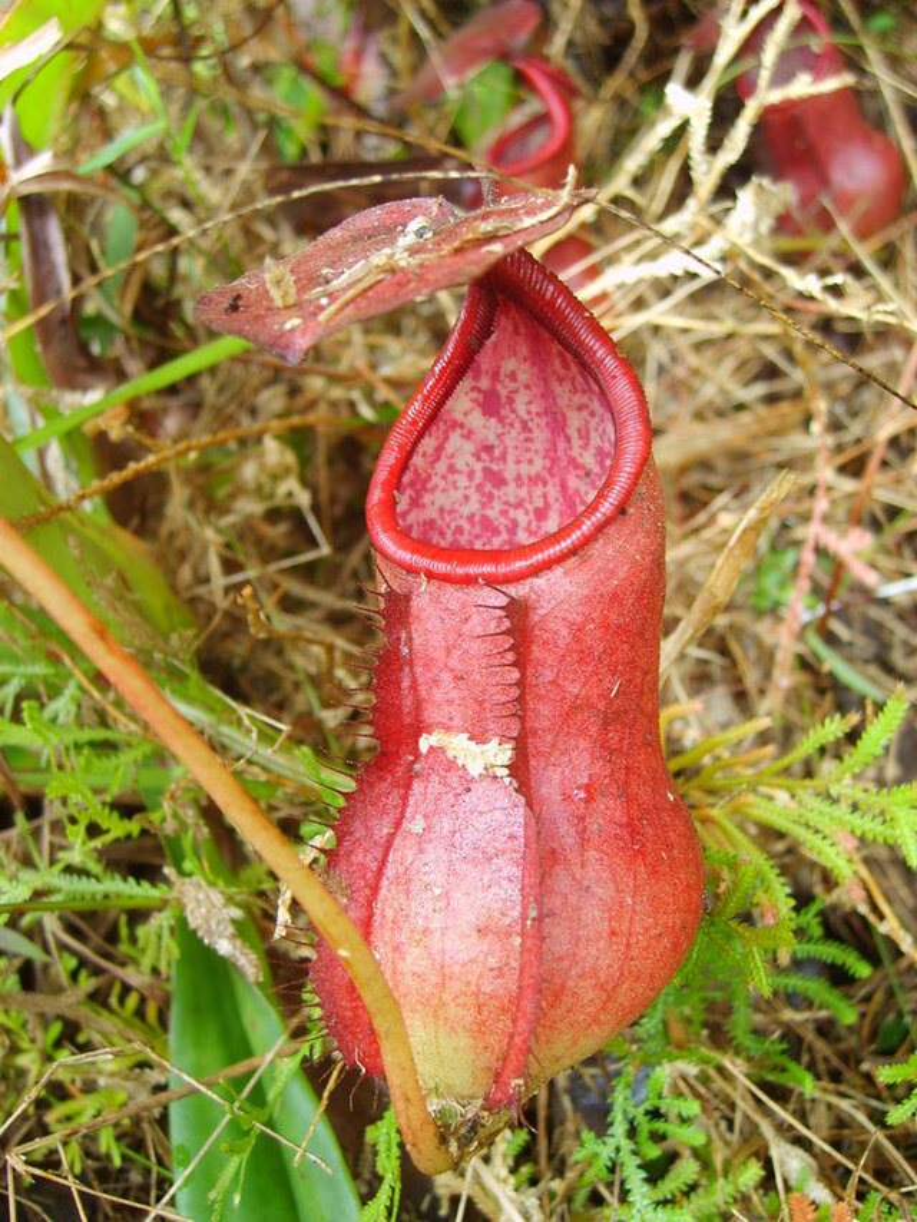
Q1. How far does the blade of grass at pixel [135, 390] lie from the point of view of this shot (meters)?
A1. 0.294 m

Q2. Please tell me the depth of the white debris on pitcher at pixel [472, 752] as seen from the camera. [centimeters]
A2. 22.2 cm

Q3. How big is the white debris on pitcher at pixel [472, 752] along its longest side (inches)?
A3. 0.5 in

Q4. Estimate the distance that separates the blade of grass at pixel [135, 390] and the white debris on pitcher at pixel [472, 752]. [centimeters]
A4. 11.1 cm

